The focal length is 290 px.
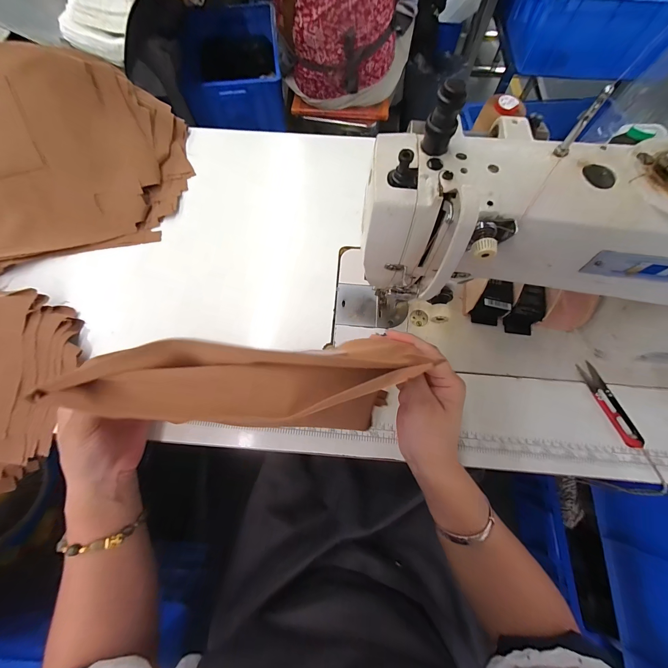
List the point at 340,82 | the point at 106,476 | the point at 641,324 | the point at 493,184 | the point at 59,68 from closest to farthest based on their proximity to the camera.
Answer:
the point at 493,184
the point at 106,476
the point at 641,324
the point at 59,68
the point at 340,82

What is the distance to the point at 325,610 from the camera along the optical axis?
333 millimetres

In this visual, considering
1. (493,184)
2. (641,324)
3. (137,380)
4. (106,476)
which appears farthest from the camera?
(641,324)

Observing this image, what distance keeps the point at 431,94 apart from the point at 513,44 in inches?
12.26

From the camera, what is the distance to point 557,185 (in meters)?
0.19

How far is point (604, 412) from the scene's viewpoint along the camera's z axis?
35.1 cm

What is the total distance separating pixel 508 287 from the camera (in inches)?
14.55

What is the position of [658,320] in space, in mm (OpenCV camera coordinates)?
(339, -14, 302)

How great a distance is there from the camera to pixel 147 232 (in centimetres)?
44.7

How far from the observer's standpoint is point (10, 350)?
35.4cm

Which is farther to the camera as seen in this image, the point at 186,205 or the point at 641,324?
the point at 186,205

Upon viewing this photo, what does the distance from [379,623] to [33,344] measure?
524 millimetres

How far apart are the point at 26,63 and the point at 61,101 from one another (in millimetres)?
46

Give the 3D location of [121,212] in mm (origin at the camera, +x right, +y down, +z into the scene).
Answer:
(-320, -183, 435)

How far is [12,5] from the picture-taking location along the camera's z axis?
0.66m

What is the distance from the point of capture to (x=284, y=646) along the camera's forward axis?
27.9cm

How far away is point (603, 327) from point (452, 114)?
0.34m

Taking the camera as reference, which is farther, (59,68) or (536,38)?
(536,38)

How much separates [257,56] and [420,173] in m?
1.44

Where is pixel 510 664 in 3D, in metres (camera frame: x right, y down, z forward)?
(0.145, 0.271, 0.237)

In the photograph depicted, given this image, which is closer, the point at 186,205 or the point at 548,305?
the point at 548,305

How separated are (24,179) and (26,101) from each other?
100 mm

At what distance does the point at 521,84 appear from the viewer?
155.3cm
